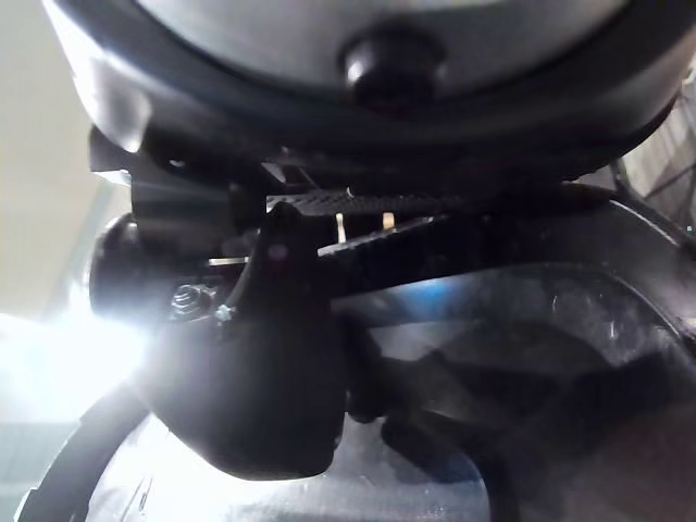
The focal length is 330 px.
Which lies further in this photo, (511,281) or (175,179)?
(511,281)

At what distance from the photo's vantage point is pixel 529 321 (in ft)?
0.28

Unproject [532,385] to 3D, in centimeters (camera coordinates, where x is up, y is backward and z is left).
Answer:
(-2.9, -7.9, -4.3)

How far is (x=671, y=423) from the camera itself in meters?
0.07

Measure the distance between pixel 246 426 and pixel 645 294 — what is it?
9.3cm

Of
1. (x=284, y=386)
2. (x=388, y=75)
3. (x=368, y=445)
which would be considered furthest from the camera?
(x=368, y=445)

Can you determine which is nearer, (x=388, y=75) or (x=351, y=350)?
(x=388, y=75)

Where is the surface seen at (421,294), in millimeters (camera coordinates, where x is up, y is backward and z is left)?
(-7, -86, -18)

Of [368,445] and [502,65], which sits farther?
[368,445]

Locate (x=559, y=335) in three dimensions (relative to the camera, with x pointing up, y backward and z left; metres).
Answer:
(-0.017, -0.081, -0.051)

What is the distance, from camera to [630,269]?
8.1 cm

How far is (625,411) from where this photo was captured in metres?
0.07

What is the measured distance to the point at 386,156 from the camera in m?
0.05

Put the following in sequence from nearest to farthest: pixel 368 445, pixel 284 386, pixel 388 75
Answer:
pixel 388 75, pixel 284 386, pixel 368 445

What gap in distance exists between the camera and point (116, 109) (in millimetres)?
46

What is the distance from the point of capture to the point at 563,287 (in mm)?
85

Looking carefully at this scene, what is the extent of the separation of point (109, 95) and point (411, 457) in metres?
0.09

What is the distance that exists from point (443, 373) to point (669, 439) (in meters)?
0.05

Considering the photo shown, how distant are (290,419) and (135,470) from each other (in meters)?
0.08

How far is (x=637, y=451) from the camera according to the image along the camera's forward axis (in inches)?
2.69

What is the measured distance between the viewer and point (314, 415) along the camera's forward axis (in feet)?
0.21

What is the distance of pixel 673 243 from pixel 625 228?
0.40 inches

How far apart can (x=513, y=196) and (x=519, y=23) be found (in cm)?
2.8
